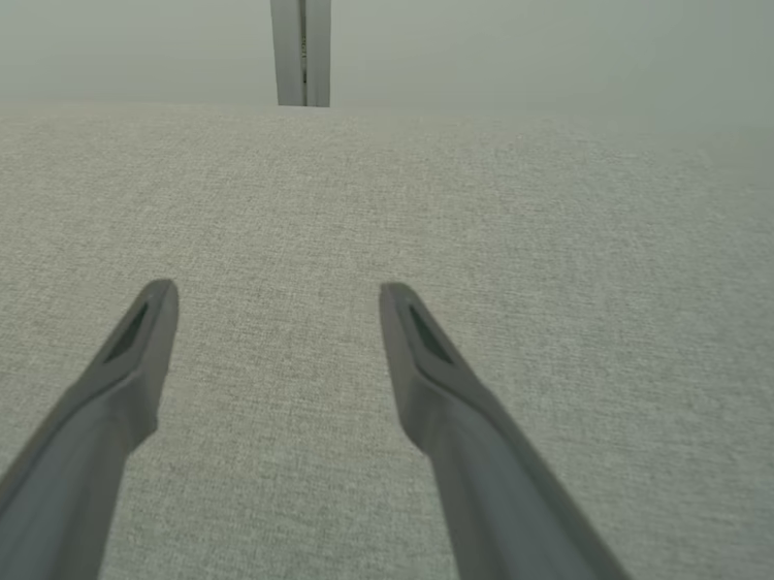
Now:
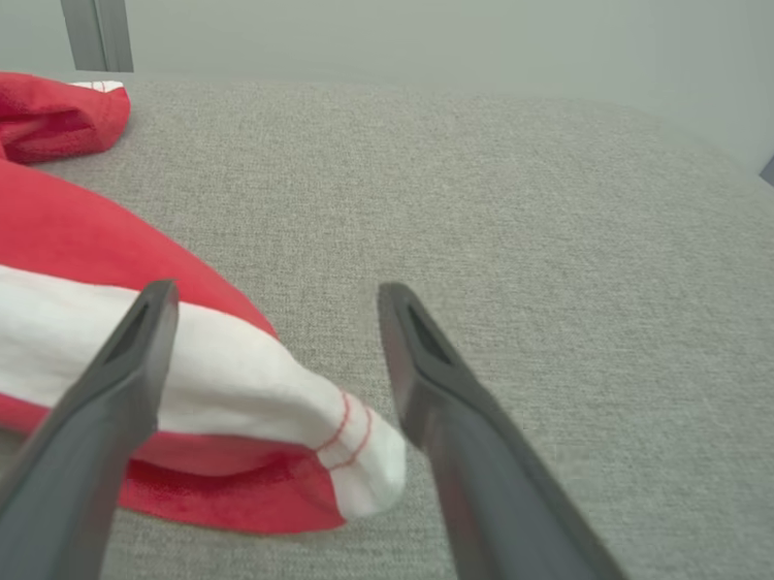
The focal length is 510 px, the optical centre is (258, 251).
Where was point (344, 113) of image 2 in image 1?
[594, 144]
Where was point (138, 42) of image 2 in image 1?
[342, 82]
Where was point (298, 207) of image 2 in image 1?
[578, 230]
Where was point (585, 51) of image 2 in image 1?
out of view
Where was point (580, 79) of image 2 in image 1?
out of view
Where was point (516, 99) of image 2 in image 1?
[771, 133]
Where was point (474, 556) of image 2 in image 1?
on the gripper
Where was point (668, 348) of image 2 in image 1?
out of view
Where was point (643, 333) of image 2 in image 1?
out of view
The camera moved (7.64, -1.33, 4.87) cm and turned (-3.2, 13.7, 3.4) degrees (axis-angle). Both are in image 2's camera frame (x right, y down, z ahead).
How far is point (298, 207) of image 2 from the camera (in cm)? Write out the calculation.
Match in image 1: (578, 230)
Lens distortion: small
Without the rotation = (578, 230) rotated by (3.2, -13.7, -3.4) degrees = (426, 191)
Parallax in x = 426 − 298 = 128 px
Pixels from centre = 426 − 258 = 168 px
Depth = (focal length × move right − pixels from centre × move ahead) ÷ parallax = (510 × 7.64 − 168 × 4.87) ÷ 128 = (3896.4 − 818.16) ÷ 128 = 3078.24 ÷ 128 = 24.0 cm
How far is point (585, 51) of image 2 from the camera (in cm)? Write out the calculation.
Match in image 1: out of view, so can't triangulate
Depth by eye ≈ 62.8 cm
